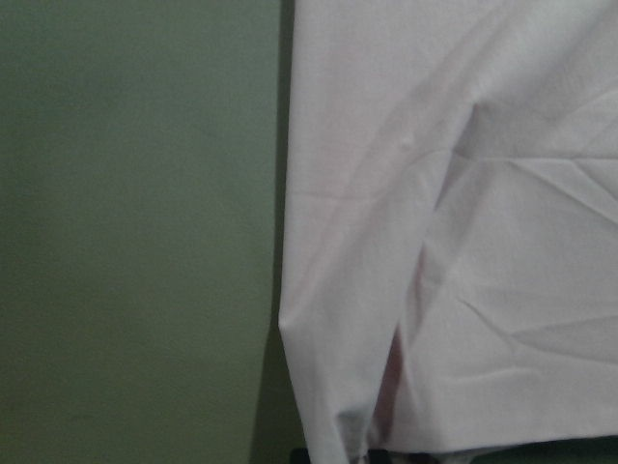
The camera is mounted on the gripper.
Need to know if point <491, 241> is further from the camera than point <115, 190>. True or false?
True.
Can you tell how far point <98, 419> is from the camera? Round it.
0.15 m.
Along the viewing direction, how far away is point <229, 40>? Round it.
0.18 m.
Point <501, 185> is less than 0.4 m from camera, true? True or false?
True.
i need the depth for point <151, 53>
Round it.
0.17 m.
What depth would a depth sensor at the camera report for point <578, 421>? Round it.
0.19 m.
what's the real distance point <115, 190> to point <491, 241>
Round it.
0.15 m.
